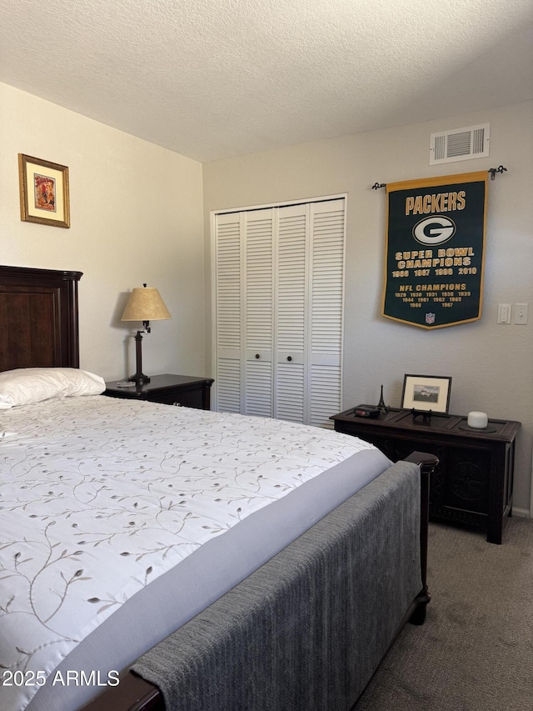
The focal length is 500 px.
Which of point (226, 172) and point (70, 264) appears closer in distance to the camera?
point (70, 264)

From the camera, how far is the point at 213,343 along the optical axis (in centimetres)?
434

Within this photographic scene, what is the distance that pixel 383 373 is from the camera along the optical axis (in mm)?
3500

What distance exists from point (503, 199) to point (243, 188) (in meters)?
1.97

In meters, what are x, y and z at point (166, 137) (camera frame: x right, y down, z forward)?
(-0.73, -1.60, 3.66)

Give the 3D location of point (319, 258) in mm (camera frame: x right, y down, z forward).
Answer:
(397, -725, 3729)

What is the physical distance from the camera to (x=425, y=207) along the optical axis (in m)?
3.23

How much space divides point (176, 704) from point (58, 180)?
3110 millimetres

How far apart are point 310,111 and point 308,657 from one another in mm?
3012

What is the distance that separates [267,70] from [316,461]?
210 cm

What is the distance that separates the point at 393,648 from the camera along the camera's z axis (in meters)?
1.82

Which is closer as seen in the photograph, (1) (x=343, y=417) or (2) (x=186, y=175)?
(1) (x=343, y=417)

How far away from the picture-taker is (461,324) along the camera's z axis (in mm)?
3174

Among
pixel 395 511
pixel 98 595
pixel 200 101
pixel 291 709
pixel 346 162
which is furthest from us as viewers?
pixel 346 162

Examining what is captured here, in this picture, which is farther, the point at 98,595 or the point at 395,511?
the point at 395,511

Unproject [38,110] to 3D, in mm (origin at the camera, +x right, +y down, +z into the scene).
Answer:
(-1376, -1479, 3002)

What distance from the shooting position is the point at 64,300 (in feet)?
10.4

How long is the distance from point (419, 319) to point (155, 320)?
1915mm

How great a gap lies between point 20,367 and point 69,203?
3.60 ft

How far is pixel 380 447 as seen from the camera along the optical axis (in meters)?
3.02

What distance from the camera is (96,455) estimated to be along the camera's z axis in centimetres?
162

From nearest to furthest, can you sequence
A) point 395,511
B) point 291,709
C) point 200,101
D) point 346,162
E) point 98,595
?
1. point 98,595
2. point 291,709
3. point 395,511
4. point 200,101
5. point 346,162

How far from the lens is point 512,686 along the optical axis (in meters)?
1.63
